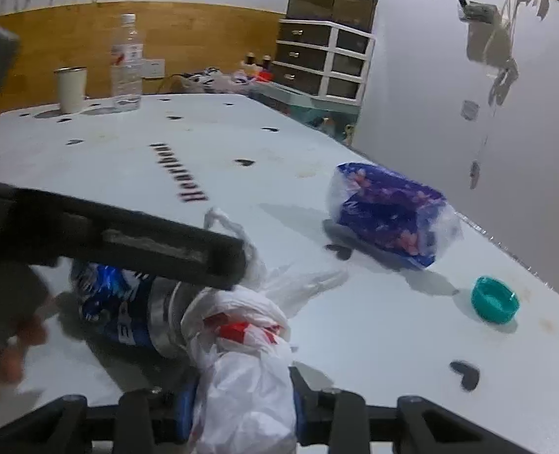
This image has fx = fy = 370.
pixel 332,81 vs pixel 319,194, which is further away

pixel 332,81

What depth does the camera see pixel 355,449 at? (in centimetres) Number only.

6.2

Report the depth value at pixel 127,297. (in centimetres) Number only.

17.2

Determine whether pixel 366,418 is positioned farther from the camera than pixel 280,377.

No.

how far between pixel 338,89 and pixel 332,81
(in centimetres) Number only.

4.6

